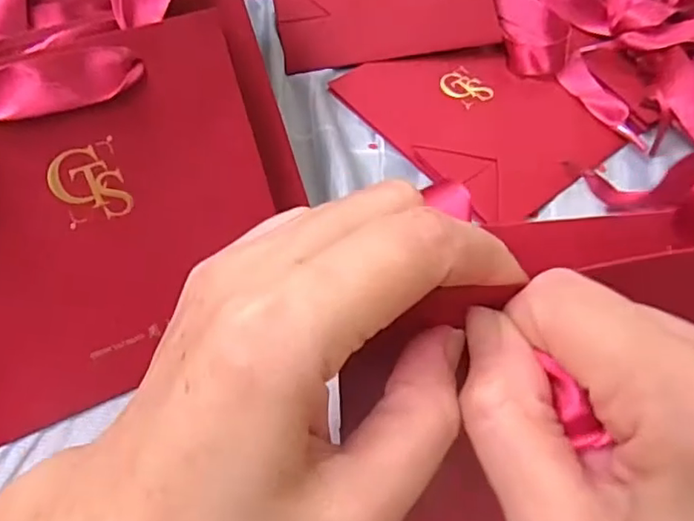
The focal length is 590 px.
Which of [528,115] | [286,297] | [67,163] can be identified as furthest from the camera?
[528,115]

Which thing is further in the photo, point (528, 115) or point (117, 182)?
point (528, 115)

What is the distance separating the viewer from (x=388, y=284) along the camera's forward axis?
0.121 meters

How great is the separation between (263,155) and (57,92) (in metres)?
0.086

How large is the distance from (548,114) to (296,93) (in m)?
0.153

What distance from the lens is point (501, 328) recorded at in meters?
0.151

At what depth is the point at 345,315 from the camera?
116 mm

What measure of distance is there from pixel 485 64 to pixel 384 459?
31.2 centimetres

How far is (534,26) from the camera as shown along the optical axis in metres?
0.390

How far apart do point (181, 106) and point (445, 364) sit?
152mm

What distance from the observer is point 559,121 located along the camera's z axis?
0.357 meters

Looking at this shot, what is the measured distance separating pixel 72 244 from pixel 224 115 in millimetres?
80

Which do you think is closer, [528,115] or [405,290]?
[405,290]

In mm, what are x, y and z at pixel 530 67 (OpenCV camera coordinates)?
(115, -122, 377)

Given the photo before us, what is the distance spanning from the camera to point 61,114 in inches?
8.40

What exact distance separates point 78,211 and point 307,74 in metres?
0.186

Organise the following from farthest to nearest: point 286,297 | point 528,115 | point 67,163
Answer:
point 528,115
point 67,163
point 286,297

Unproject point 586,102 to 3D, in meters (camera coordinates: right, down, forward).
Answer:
(0.145, -0.096, 0.365)

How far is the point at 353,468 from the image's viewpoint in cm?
13.0

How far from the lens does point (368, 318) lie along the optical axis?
12.0cm

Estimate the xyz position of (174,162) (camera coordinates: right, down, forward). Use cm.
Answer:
(-7.0, -4.0, 23.6)

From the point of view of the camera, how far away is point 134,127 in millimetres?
227
